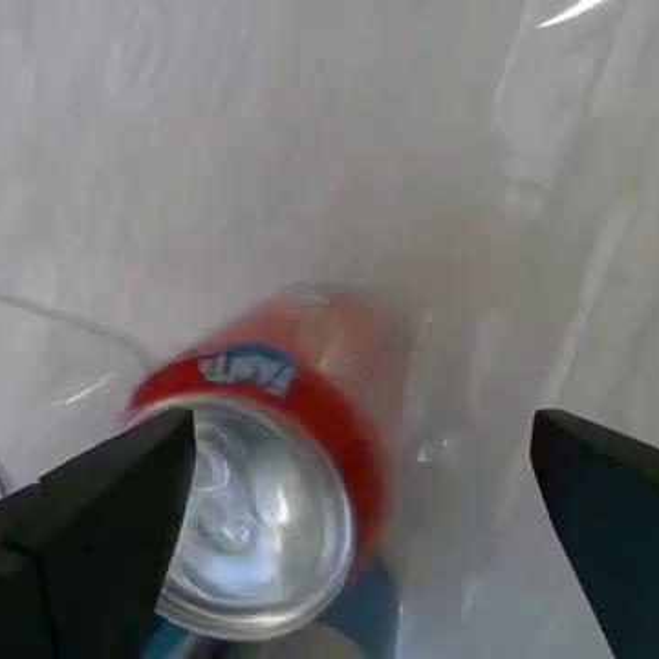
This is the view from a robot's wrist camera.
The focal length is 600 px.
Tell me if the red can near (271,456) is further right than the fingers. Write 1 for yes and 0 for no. 0
